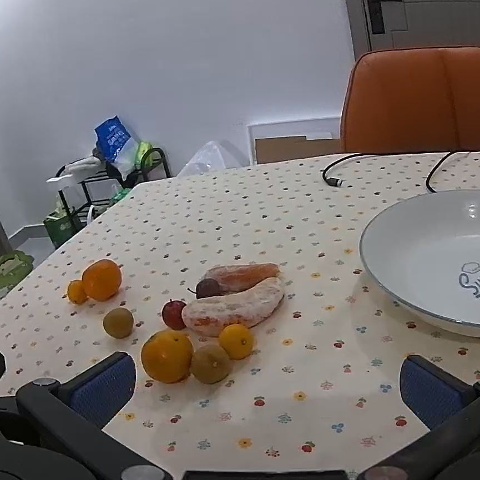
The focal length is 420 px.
<question>Answer with the object that is smaller in real life, the brown fruit at (212, 363) or the small orange at (101, 278).</question>
<answer>The brown fruit.</answer>
<question>When the small fruit at (236, 338) is moved to the small orange at (101, 278), does it go right or left in the photo?</question>
<answer>Left.</answer>
<question>If the robot picked up the small orange at (101, 278), which horizontal direction would it need to carry it to reach the brown fruit at (212, 363)?</question>
<answer>Right.</answer>
<question>For reaching the brown fruit at (212, 363), does the small orange at (101, 278) go up or down in the picture?</question>
<answer>Down.</answer>
